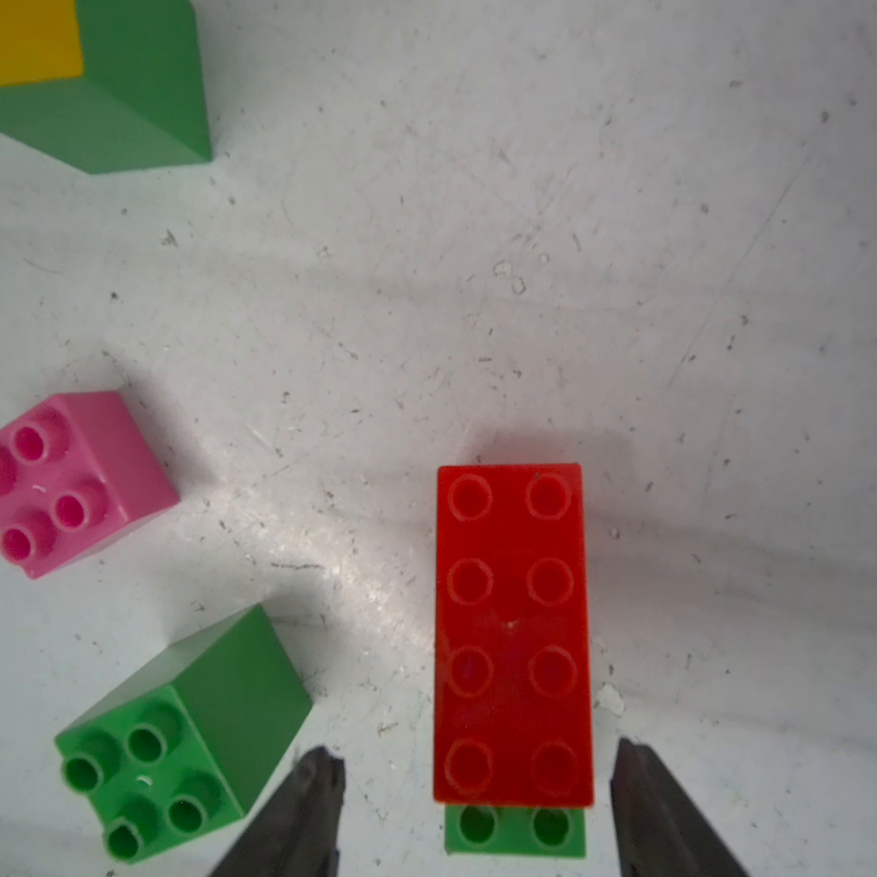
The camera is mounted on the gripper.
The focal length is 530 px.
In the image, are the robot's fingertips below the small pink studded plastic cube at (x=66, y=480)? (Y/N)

Y

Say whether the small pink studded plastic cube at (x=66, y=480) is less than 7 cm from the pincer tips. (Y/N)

N

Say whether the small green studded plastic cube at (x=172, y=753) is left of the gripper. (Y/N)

Y

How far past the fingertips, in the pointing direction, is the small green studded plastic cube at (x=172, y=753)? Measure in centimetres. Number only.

1

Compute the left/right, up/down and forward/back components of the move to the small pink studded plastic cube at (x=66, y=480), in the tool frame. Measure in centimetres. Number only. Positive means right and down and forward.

-10, -3, 5

